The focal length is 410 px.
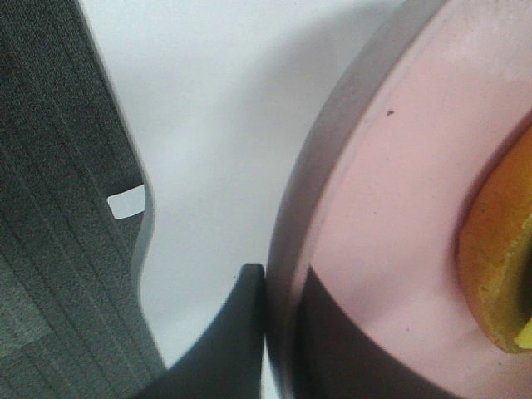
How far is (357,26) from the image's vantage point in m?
0.20

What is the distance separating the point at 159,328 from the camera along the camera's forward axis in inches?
8.45

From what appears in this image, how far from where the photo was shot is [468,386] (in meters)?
0.16

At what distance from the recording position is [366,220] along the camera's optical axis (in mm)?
122

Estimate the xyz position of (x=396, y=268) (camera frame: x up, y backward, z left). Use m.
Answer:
(-0.027, -0.136, -0.042)

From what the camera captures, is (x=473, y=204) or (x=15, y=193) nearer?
(x=473, y=204)

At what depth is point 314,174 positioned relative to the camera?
3.46 inches

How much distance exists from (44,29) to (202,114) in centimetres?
72.9

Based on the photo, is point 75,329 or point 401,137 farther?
point 75,329

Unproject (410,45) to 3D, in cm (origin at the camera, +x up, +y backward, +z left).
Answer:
(2.6, -7.8, -2.7)

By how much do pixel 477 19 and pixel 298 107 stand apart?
0.11 metres

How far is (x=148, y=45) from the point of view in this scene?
166 mm

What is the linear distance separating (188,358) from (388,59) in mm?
66

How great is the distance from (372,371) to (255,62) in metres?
0.15

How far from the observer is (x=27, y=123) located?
80.0cm

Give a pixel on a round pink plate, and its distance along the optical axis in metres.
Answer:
(391, 191), 0.123 metres

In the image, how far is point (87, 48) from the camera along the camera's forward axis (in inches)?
31.69

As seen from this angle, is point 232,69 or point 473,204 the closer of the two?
point 473,204
